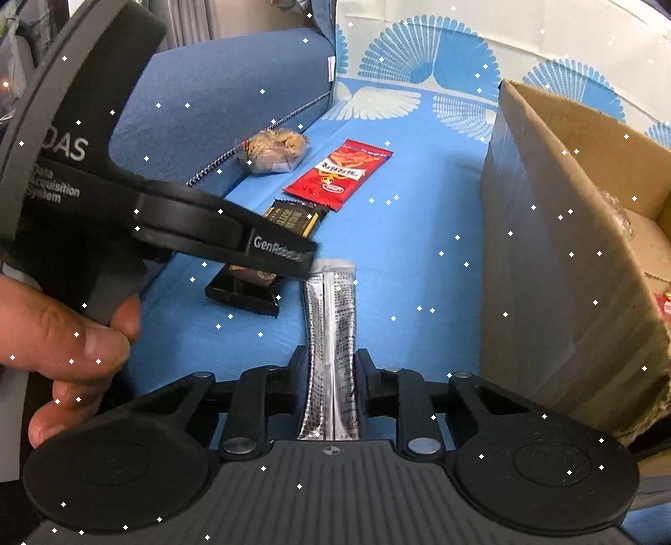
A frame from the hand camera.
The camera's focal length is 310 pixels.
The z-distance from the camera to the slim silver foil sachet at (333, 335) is 15.0 cm.
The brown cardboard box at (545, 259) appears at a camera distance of 10.8 cm.
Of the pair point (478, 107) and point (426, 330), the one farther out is point (478, 107).
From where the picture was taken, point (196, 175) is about 27.4 cm away.
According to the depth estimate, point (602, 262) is 6.4 cm from the camera.
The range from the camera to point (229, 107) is 28.8 cm.
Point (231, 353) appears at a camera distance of 18.4 cm.
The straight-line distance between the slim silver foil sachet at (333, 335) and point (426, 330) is 7.5 cm.
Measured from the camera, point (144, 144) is 20.4 cm away.
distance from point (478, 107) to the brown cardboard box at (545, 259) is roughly 51.4 cm
